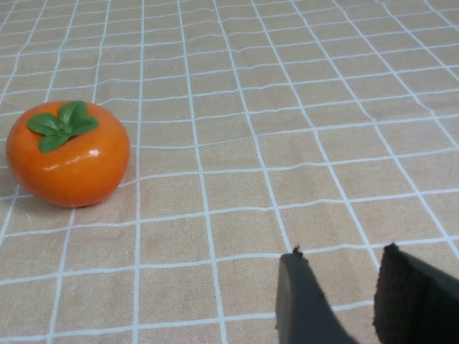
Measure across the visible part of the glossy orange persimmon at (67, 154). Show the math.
Actual size: about 8.4 cm
Opposite edges: (6, 154), (129, 154)
Size in the image = 129 - 6 = 123 px
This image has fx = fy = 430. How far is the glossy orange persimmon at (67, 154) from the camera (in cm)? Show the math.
Depth = focal length * actual size / size in the image = 430 * 8.4 / 123 = 29.4 cm
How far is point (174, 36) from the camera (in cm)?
50.9
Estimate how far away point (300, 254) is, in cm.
26.1
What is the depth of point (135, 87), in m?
0.43
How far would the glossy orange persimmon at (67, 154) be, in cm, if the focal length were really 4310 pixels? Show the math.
Depth = focal length * actual size / size in the image = 4310 * 8.4 / 123 = 294.3 cm
